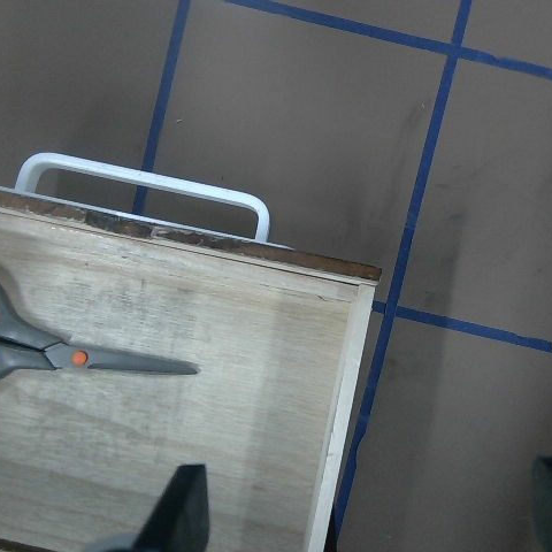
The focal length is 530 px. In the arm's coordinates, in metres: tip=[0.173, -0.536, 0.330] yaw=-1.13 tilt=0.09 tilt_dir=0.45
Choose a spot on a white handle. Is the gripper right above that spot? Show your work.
White handle: at (37, 163)
Where the gripper would land: (347, 365)
Error right in the image ≈ -0.205 m
Error up in the image ≈ 0.135 m
Image right, in the arm's axes = (cos(yaw), sin(yaw)) = (cos(-1.13), sin(-1.13)) = (0.427, -0.904)
Image up, in the arm's axes = (-sin(yaw), cos(yaw)) = (0.904, 0.427)
Move = error right * image right + error up * image up = -0.205 * (0.427, -0.904) + 0.135 * (0.904, 0.427) = (0.035, 0.243) m
New position = tip + move = (0.173, -0.536) + (0.035, 0.243) = (0.208, -0.293) m
Length of the move = sqrt(0.035^2 + 0.243^2) = 0.246 m
Lined up (within 0.02 m)? 0.246 >= 0.02, so no
